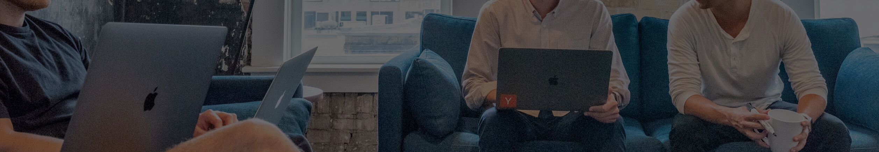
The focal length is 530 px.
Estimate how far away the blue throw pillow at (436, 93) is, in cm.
153.9
